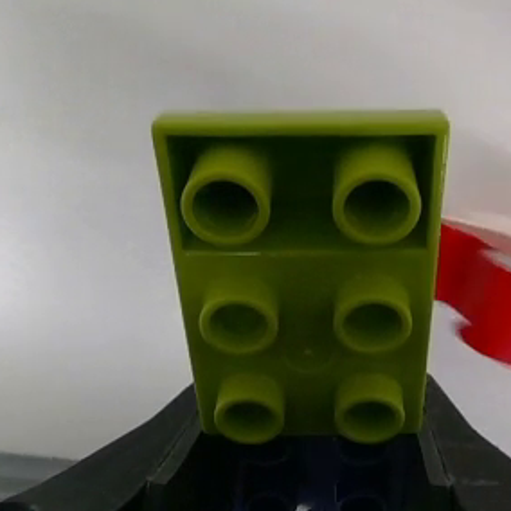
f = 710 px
After turning the picture upside down, would the green lego at (301,211) end up nearer the bottom edge than the purple lego at (317,499)?
a. yes b. no
Answer: a
To drag a selection box from the center of the purple lego at (317,499) to the center of the green lego at (301,211) in top-origin pixel coordinates, would the y displacement be negative or positive?
a. negative b. positive
Answer: a
